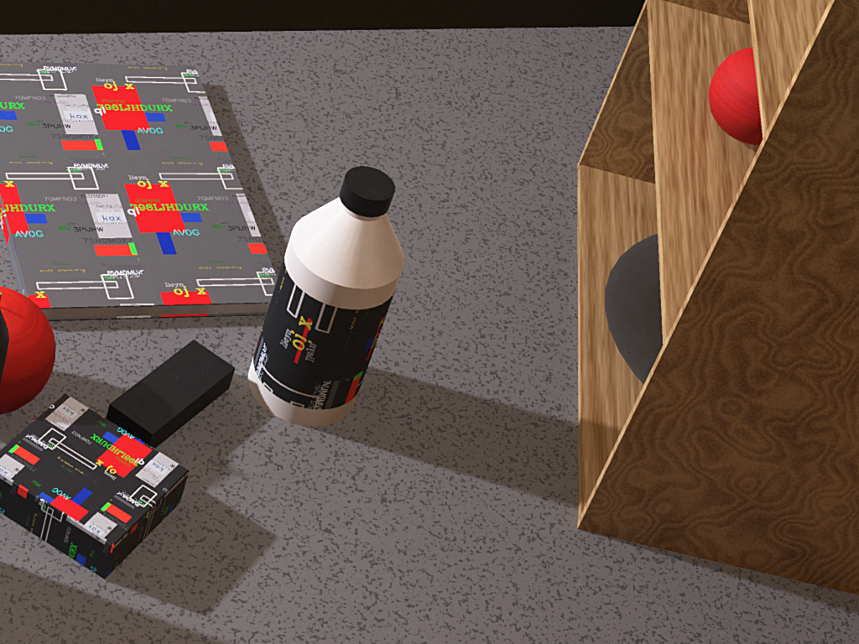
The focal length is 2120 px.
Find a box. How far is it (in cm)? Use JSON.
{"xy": [86, 485], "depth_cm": 117.5}
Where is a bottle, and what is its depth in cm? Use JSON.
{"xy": [329, 304], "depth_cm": 123.2}
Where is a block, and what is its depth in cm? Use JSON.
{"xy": [171, 394], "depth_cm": 126.0}
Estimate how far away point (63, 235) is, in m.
1.346
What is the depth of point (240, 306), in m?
1.351
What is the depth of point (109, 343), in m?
1.303
